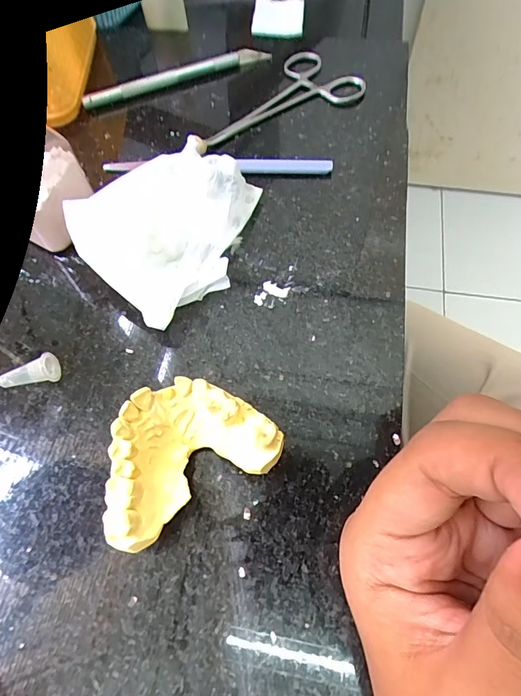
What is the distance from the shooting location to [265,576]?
15.7 centimetres

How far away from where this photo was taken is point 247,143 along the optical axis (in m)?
0.269

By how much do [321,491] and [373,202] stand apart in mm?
164

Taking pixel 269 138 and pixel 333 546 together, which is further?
pixel 269 138

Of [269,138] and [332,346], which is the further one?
[269,138]

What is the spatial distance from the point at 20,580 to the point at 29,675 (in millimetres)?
31

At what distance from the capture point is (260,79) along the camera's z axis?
29.6cm

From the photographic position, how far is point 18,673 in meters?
0.145

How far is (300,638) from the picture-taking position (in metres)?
0.147

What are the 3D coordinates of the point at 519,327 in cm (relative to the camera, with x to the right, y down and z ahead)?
(71.1, -5.6, 114.1)

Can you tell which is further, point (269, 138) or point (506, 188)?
point (506, 188)

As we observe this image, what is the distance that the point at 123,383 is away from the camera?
19.4cm

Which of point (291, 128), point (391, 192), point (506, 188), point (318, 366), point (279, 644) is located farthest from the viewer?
point (506, 188)

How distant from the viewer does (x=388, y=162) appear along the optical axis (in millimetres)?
255

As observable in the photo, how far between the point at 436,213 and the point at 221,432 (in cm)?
140.0

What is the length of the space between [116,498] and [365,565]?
8.6 centimetres

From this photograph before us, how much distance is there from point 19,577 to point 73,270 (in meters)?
0.146

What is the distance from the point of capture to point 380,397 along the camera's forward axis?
0.187 m

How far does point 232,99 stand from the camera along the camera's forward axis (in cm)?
28.6

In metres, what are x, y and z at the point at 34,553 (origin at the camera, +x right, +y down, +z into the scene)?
(-0.089, 0.080, 0.163)

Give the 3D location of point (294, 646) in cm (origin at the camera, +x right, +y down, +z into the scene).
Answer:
(1.2, 10.5, 14.6)

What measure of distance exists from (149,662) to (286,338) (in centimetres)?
13.8

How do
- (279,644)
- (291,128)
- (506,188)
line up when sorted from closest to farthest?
(279,644) < (291,128) < (506,188)
